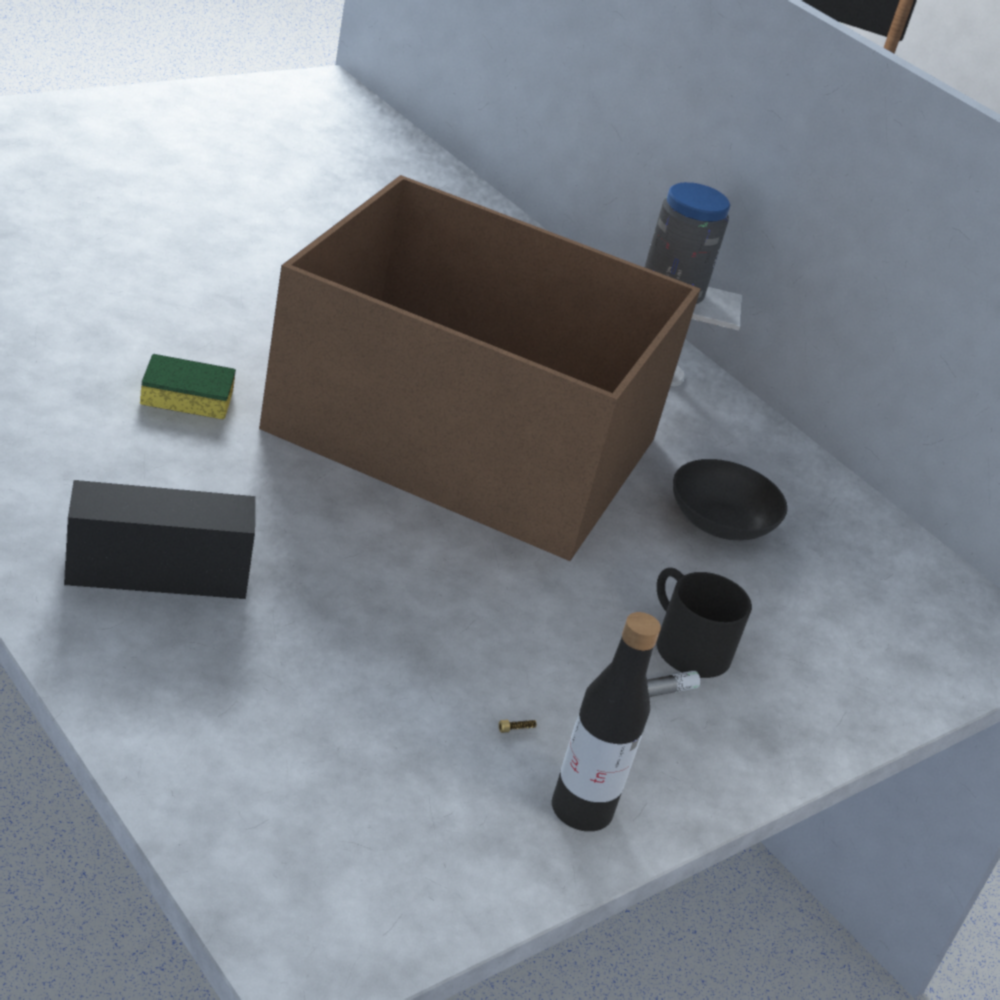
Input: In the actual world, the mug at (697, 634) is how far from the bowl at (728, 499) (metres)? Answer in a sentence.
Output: From the mug at (697, 634) to the bowl at (728, 499) it is 0.34 m.
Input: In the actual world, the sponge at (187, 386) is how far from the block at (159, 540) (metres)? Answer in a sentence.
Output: From the sponge at (187, 386) to the block at (159, 540) it is 0.33 m.
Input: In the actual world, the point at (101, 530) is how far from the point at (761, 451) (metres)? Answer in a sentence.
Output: From the point at (101, 530) to the point at (761, 451) it is 0.88 m.
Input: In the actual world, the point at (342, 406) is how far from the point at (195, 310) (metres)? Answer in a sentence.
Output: From the point at (342, 406) to the point at (195, 310) it is 0.35 m.
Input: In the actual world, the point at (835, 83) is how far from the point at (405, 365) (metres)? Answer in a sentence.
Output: From the point at (835, 83) to the point at (405, 365) it is 0.65 m.
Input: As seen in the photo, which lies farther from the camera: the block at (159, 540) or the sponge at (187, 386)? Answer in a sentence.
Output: Of the block at (159, 540) and the sponge at (187, 386), the one with the larger depth is the sponge.
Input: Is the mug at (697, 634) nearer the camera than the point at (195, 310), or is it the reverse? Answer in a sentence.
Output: Between the point at (195, 310) and the mug at (697, 634), the nearer to the camera turns out to be the mug at (697, 634).
